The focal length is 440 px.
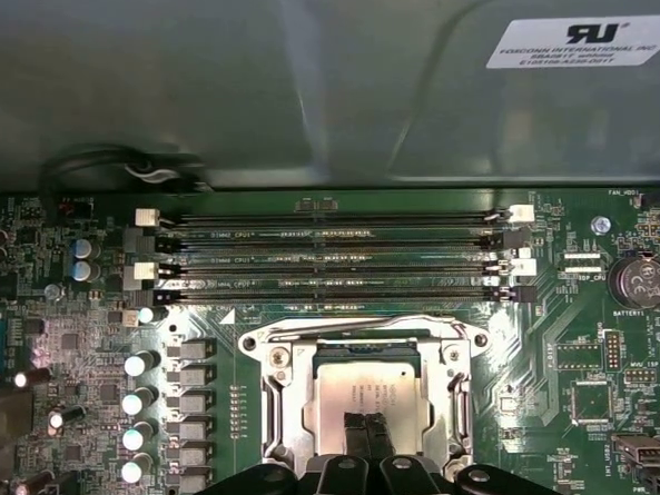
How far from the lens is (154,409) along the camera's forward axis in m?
0.179

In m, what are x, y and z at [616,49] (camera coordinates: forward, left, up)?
(0.079, -0.052, 0.036)

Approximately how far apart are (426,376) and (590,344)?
7.1cm

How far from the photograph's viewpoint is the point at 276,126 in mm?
126

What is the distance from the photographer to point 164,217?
0.177m

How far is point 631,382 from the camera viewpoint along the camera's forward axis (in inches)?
6.92

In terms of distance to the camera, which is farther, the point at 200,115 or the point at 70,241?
the point at 70,241

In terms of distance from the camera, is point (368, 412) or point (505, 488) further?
point (368, 412)

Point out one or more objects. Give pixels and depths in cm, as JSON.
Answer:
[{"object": "cpu", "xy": [361, 394], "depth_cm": 17.0}]

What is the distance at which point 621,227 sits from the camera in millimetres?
181

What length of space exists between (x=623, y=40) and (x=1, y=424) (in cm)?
22.2

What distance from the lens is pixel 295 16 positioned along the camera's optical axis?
0.074 metres

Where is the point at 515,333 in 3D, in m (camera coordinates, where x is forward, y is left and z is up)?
(0.178, -0.076, -0.035)

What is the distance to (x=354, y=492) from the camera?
9.5 centimetres

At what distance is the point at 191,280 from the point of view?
181 mm

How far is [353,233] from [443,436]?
0.288 feet

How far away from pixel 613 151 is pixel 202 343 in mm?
163

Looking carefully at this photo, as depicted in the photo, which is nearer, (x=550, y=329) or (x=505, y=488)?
(x=505, y=488)
